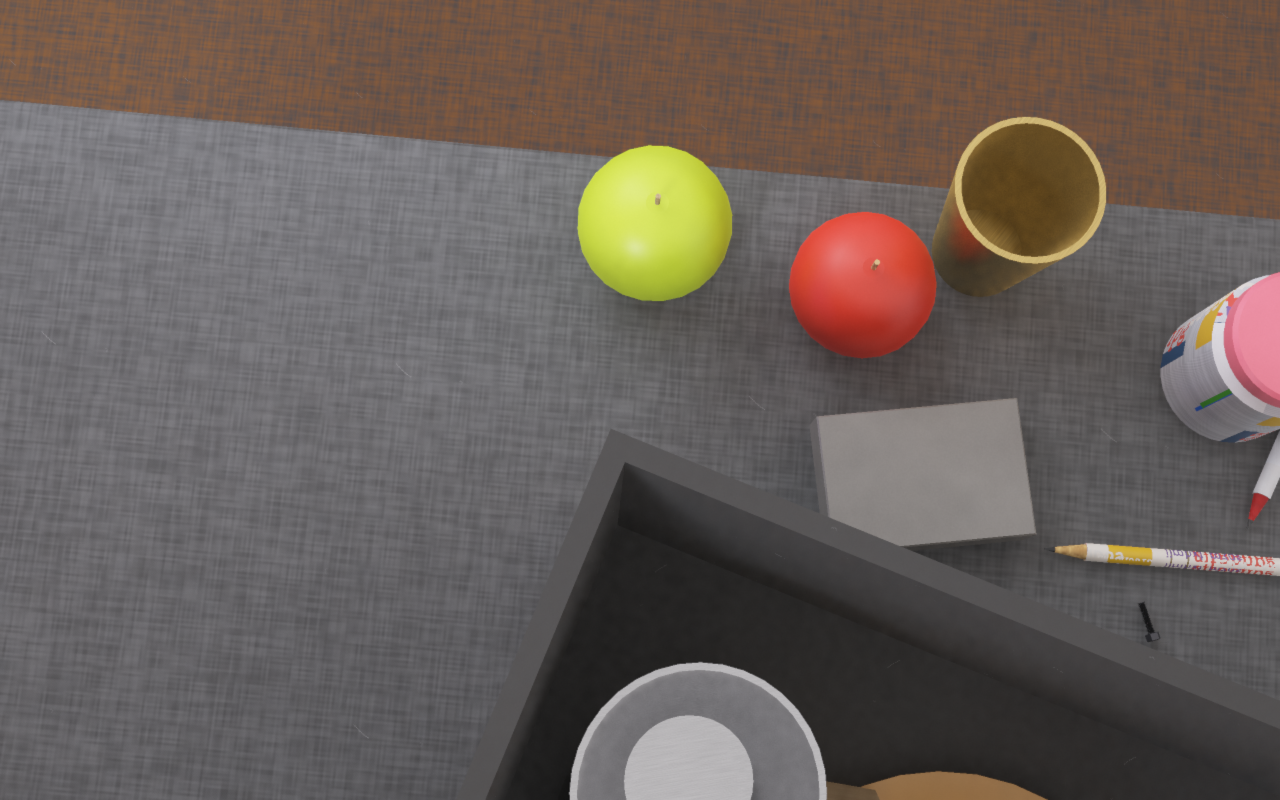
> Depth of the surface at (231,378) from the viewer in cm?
82.8
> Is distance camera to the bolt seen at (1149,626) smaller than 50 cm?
No.
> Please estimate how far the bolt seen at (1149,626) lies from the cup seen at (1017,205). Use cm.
22.0
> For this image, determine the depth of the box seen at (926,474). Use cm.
80.0
